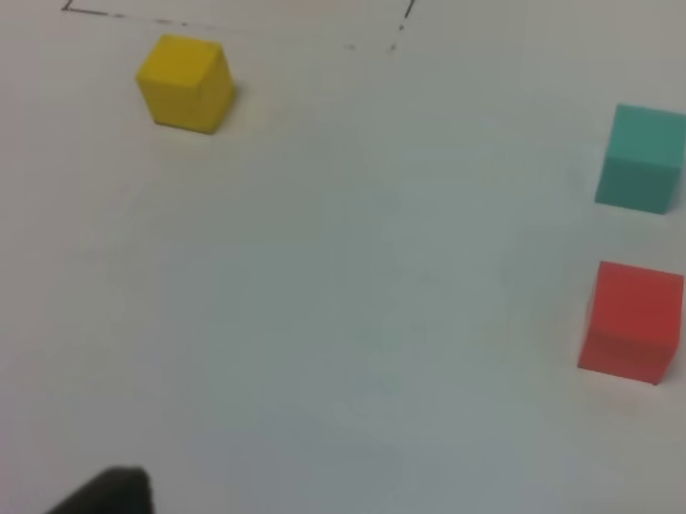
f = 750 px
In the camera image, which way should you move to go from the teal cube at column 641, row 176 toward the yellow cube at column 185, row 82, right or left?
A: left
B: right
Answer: A: left
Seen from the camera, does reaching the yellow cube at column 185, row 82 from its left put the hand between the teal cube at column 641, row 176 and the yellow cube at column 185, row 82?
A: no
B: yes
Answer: A: no
